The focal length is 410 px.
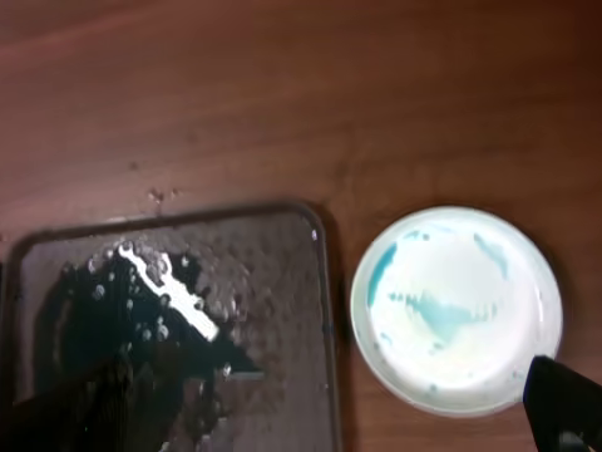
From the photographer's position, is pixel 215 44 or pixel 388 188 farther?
pixel 215 44

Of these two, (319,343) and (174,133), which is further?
(174,133)

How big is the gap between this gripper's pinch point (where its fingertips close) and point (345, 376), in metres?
0.330

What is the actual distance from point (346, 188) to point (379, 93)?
0.114 m

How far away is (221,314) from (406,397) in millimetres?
208

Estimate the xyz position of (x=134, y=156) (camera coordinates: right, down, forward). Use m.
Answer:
(-0.203, -0.086, 0.514)

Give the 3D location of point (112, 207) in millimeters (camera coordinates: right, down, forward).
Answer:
(-228, -22, 509)

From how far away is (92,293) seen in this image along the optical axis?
493 millimetres

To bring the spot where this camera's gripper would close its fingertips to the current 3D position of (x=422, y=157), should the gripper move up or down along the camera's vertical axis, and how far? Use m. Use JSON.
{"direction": "up", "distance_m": 0.107}

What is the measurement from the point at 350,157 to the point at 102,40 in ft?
1.255

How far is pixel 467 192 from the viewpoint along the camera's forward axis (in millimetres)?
403

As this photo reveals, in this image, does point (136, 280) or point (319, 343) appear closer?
point (319, 343)

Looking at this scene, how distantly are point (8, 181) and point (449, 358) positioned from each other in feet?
1.920

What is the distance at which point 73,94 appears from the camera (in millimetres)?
556

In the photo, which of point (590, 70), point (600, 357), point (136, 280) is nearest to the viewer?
point (600, 357)

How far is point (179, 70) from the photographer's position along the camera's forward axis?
1.704 feet

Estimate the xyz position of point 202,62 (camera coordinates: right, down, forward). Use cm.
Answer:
(-12.1, -20.3, 51.3)

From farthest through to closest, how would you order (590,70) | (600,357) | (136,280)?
(136,280) > (590,70) > (600,357)

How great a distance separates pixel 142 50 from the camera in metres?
0.540

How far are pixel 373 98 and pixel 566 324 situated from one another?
0.299 metres

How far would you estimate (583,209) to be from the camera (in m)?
0.372

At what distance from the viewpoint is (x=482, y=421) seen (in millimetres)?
363

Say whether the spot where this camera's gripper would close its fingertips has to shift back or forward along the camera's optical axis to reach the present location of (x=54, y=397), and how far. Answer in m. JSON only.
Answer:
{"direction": "back", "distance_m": 0.022}

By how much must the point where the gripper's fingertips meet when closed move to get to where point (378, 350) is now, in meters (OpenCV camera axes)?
(0.068, 0.085, 0.291)

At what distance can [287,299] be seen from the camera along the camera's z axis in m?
0.429

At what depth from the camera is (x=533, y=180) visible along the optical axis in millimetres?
388

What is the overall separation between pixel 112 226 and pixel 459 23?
464mm
